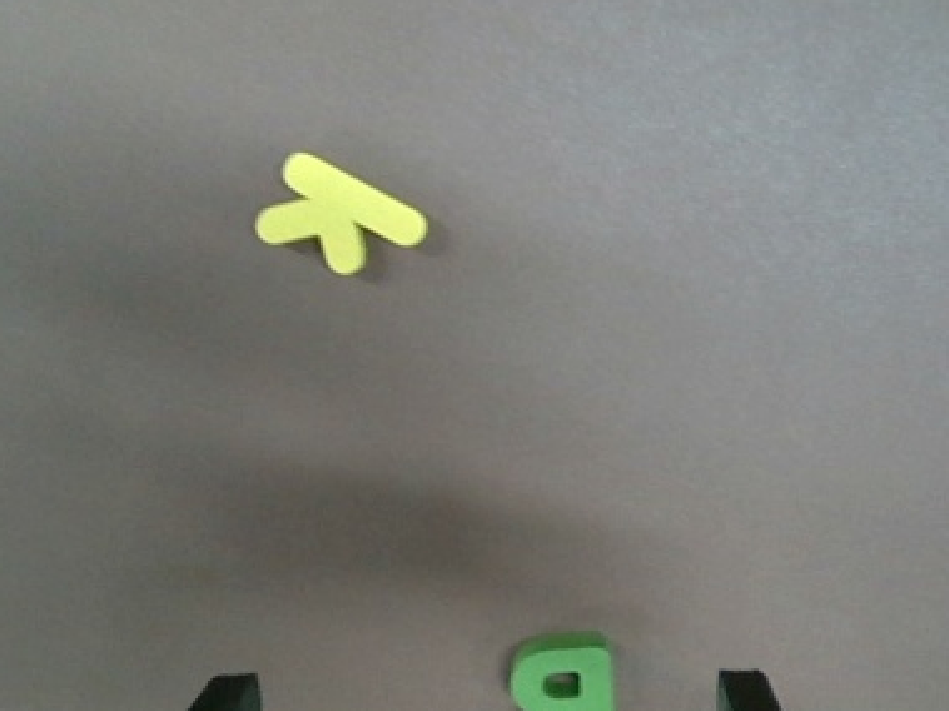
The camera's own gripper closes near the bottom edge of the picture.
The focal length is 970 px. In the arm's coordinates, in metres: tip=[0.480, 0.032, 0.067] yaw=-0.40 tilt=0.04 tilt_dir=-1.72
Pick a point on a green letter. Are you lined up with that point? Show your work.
Green letter: at (562, 679)
Going straight down, the gripper lands at: (503, 550)
Gap right in the image ~ 0.014 m
Gap up in the image ~ -0.033 m
Image right, in the arm's axes = (cos(yaw), sin(yaw)) = (cos(-0.40), sin(-0.40)) = (0.921, -0.389)
Image up, in the arm's axes = (-sin(yaw), cos(yaw)) = (0.389, 0.921)
Move = gap right * image right + gap up * image up = 0.014 * (0.921, -0.389) + (-0.033) * (0.389, 0.921) = (0.000, -0.036) m
Target = tip + move = (0.480, 0.032) + (0.000, -0.036) = (0.480, -0.004) m
Length of the move = sqrt(0.000**2 + (-0.036)**2) = 0.036 m
Lined up (within 0.02 m)? 0.036 >= 0.02, so no
